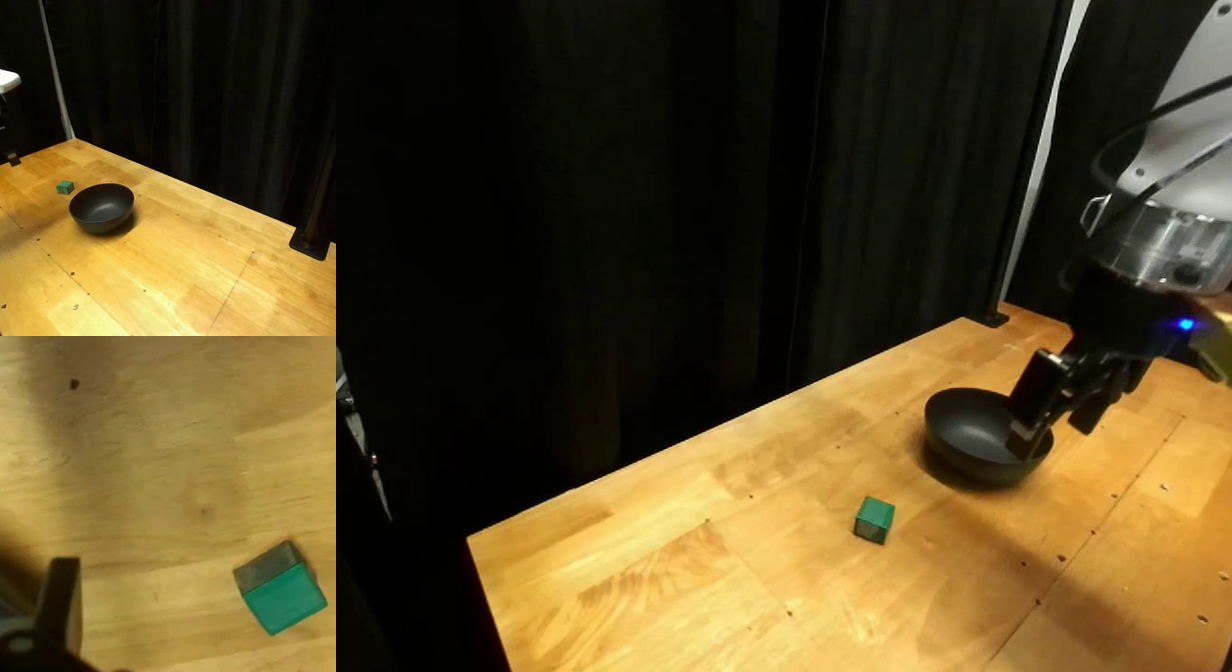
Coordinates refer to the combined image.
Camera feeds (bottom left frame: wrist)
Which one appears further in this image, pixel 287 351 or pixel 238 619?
pixel 238 619

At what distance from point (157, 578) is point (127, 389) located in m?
0.115

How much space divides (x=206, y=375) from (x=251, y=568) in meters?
0.117

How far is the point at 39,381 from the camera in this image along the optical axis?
1.075 ft

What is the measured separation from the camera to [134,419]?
0.340 metres

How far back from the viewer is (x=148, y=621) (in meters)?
0.390

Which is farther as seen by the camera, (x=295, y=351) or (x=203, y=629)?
(x=203, y=629)

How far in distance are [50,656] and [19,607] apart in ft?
0.741

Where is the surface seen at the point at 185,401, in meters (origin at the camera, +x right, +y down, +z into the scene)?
(0.009, -0.054, 0.339)

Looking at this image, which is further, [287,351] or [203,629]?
[203,629]

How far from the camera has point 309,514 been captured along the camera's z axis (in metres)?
0.371

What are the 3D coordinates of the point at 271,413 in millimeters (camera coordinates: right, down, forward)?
(56, -48, 346)

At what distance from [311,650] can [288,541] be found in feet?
0.279

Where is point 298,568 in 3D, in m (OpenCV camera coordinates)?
(0.074, 0.037, 0.362)

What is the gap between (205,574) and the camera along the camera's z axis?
14.99 inches

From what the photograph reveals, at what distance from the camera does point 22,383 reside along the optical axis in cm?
32.7

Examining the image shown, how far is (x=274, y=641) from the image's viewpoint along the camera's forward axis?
405 millimetres

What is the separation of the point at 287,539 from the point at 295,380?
9.3cm

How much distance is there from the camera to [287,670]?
1.365 ft

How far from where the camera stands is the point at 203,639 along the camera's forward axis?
1.313 ft

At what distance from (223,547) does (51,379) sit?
0.454ft
